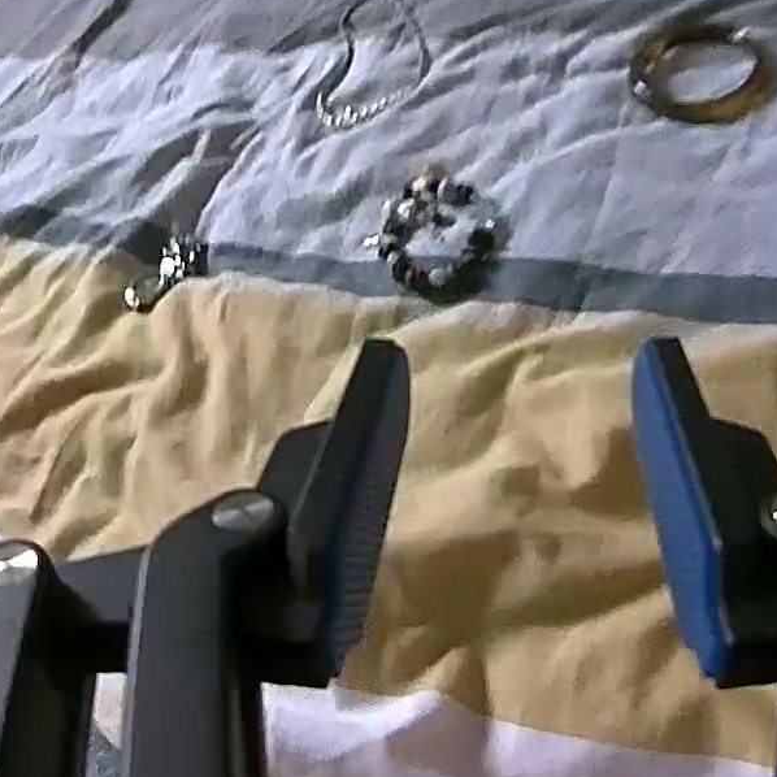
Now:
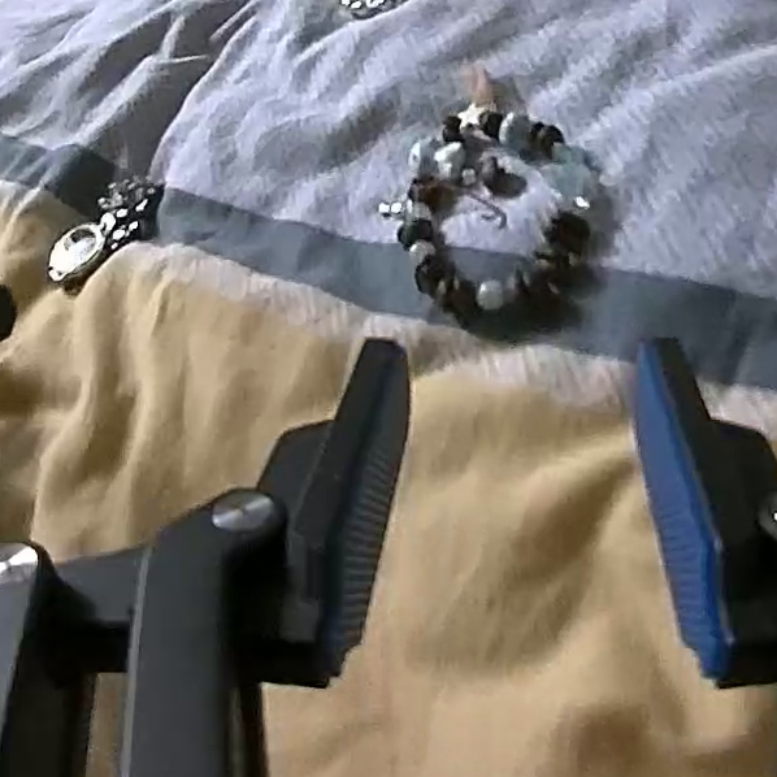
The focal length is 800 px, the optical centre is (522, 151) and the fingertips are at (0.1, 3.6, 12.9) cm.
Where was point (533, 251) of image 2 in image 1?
[461, 252]
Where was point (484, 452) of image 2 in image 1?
[438, 358]
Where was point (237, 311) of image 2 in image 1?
[277, 304]
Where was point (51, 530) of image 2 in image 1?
[150, 447]
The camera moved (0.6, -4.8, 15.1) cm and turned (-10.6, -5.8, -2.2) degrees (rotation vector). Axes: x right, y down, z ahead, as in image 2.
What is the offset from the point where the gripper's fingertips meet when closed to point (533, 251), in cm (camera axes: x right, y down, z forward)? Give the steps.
In image 1: (461, 252)
Lens distortion: small
Corrected for the turn = (461, 252) rotated by (10.6, 5.8, 2.2) degrees = (541, 102)
Disparity in y = 102 - 251 = -149 px
Pixels from centre = 102 - 151 = -49 px
Depth = (focal length × move down - pixels from centre × move ahead) / disparity = (800 × (-4.8) - (-49) × 15.1) / (-149) = (-3840 - (-739.9)) / (-149) = -3100.1 / (-149) = 20.8 cm
Right of the camera = (x - centre x) × depth / focal length = (533 - 522) × 20.8 / 800 = 0.3 cm
Down from the camera = (y - centre y) × depth / focal length = (251 - 151) × 20.8 / 800 = 2.6 cm
From the fingertips = (right, down, depth) - fingertips = (0.3, 2.6, 20.8) - (0.1, 3.6, 12.9) = (0.2, -1.0, 7.9) cm
Between the fingers? no
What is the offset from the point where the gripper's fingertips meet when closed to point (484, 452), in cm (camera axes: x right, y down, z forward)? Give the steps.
In image 1: (438, 358)
Lens distortion: small
Corrected for the turn = (438, 358) rotated by (10.6, 5.8, 2.2) degrees = (516, 203)
Disparity in y = 203 - 452 = -249 px
Pixels from centre = 203 - 151 = 52 px
Depth = (focal length × move down - pixels from centre × move ahead) / disparity = (800 × (-4.8) - 52 × 15.1) / (-249) = (-3840 - 785.2) / (-249) = -4625.2 / (-249) = 18.6 cm
Right of the camera ≈ -0.9 cm
Down from the camera ≈ 7.4 cm
From the fingertips = (right, down, depth) - fingertips = (-0.9, 7.4, 18.6) - (0.1, 3.6, 12.9) = (-1.0, 3.8, 5.7) cm
Between the fingers? no
